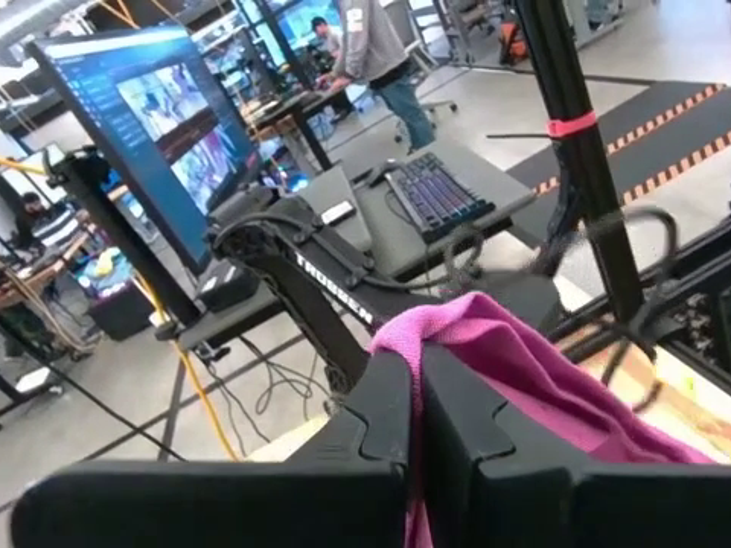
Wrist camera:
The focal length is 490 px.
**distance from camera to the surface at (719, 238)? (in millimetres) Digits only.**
683

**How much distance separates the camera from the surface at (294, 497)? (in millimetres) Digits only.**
34

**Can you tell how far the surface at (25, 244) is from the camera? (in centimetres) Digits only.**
408.5

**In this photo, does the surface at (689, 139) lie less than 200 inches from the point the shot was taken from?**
Yes

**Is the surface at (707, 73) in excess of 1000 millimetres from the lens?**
Yes

